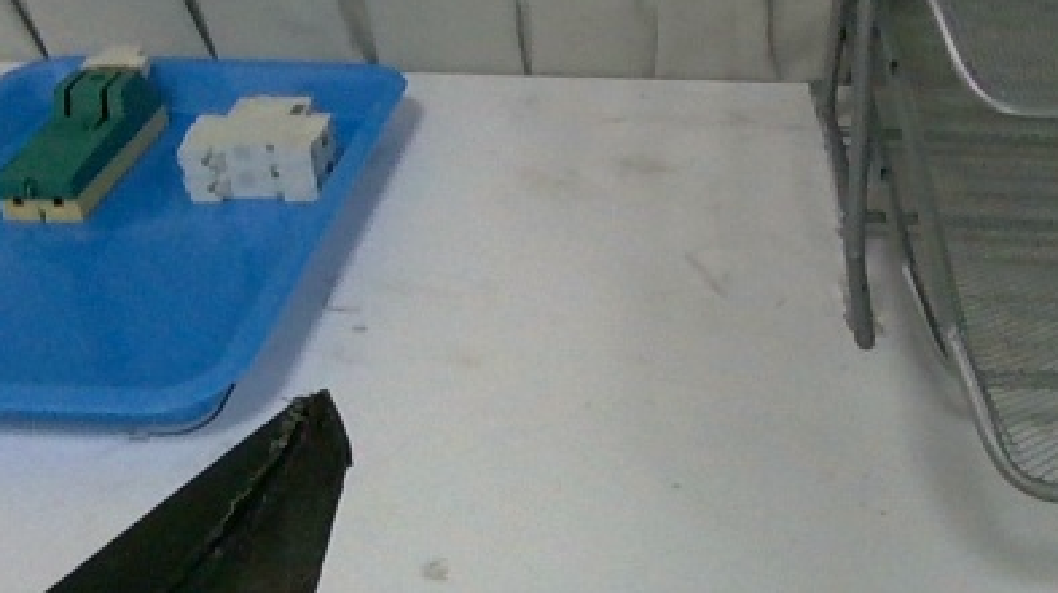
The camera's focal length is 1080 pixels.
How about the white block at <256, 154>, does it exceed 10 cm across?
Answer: Nope.
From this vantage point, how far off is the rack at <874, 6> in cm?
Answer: Approximately 51.2 cm.
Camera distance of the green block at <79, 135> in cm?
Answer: Approximately 62.1 cm.
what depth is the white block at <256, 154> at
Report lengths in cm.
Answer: Approximately 59.7 cm.
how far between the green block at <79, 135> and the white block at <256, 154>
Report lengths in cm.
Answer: Approximately 11.7 cm.
